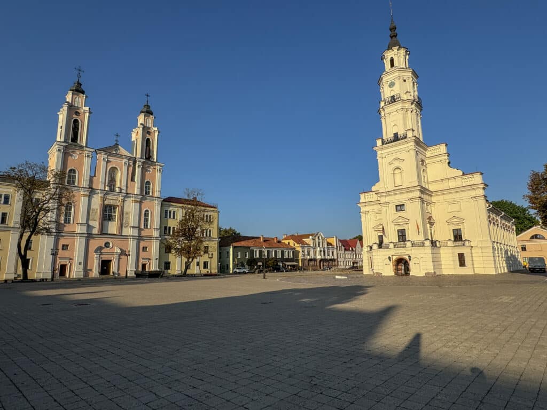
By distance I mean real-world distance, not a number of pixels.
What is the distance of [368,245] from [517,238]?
154 ft

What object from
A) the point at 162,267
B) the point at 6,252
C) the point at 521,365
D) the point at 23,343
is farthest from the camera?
the point at 162,267

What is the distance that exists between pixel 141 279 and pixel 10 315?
1163 inches

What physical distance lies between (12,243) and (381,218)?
170 feet

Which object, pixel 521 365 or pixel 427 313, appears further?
pixel 427 313

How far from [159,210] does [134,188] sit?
5386mm

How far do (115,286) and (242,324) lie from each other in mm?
20156

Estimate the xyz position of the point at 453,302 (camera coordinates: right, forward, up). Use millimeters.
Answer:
(8056, 13664, -4369)

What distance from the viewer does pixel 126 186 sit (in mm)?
50656

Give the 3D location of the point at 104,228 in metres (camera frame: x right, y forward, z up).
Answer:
(-26.41, 47.62, -3.71)

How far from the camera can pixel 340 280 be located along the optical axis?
111 ft

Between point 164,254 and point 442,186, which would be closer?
point 442,186

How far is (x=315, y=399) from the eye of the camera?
13.3 ft

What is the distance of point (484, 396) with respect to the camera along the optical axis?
13.7 ft

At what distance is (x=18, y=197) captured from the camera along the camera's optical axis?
41219mm

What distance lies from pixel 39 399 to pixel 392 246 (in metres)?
42.9

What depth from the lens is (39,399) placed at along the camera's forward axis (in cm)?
413

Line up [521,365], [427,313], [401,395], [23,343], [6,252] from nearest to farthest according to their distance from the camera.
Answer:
[401,395] → [521,365] → [23,343] → [427,313] → [6,252]

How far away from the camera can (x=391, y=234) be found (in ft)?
141

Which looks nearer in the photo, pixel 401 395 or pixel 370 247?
pixel 401 395

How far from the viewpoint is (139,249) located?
163ft

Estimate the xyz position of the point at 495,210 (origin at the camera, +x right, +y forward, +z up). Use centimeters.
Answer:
(3576, 4912, -90)

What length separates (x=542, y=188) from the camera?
78.1 ft
